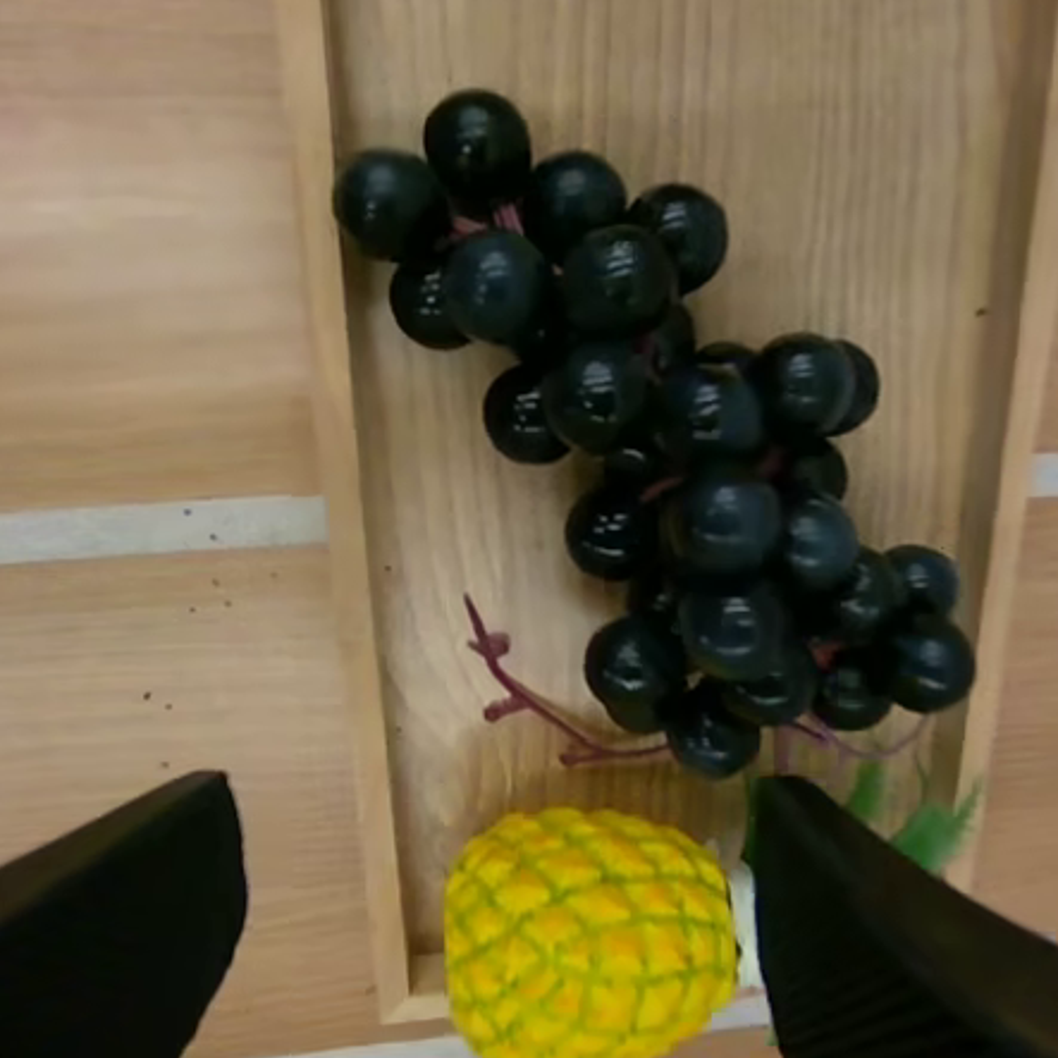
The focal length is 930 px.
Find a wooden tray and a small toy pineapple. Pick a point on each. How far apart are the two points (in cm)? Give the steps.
Wooden tray: at (880, 125), depth ~ 20.0 cm
Small toy pineapple: at (588, 937), depth ~ 19.3 cm
Difference across the image ~ 18.5 cm
Depth difference = 20.0 - 19.3 = 0.7 cm
Total distance = sqrt(difference across the image**2 + depth difference**2) = sqrt(18.5**2 + 0.7**2) = 18.5 cm
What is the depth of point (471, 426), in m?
0.209
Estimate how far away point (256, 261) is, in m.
0.198
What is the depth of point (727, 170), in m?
0.199
